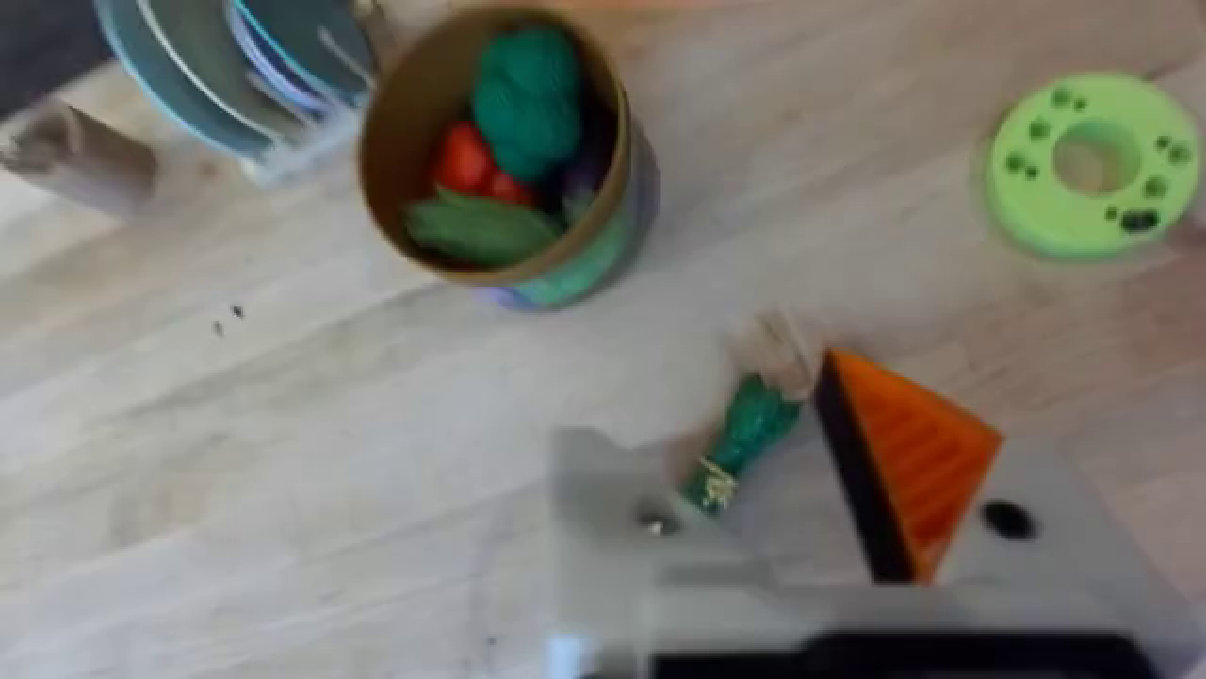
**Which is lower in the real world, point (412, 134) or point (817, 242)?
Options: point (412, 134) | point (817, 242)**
point (817, 242)

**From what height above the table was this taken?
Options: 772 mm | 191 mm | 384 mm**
384 mm

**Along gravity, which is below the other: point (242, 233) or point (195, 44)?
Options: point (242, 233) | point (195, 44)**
point (242, 233)

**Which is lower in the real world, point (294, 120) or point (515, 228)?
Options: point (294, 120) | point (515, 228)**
point (294, 120)

